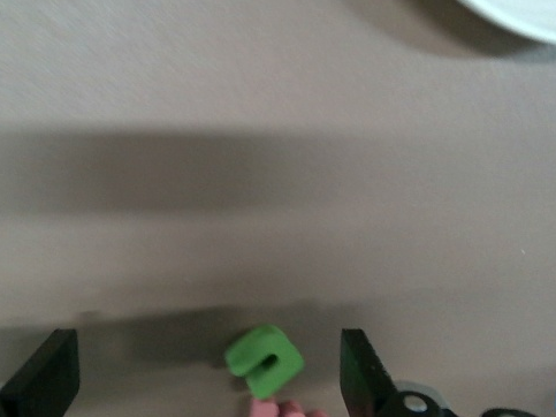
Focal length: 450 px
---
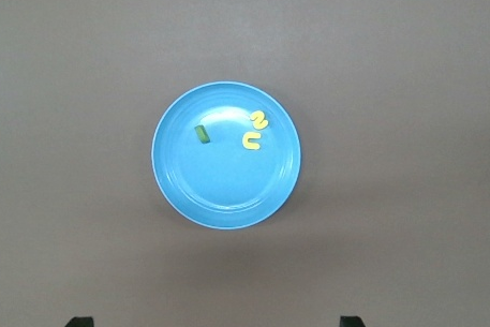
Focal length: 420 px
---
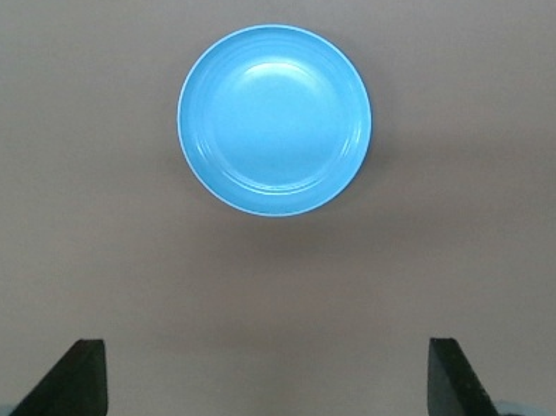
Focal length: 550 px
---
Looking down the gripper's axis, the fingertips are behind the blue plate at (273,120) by 41 cm.
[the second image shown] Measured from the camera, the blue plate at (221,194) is 57 cm away.
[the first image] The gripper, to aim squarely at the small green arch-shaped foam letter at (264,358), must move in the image down.
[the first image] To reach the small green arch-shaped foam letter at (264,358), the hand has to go right.
